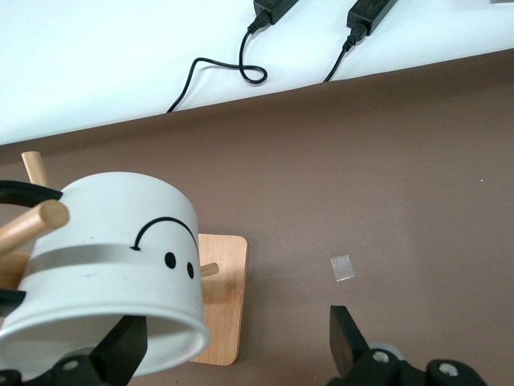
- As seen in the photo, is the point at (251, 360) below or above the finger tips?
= below
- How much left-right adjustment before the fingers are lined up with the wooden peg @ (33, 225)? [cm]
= left: 6.4
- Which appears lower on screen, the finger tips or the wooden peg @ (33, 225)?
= the finger tips
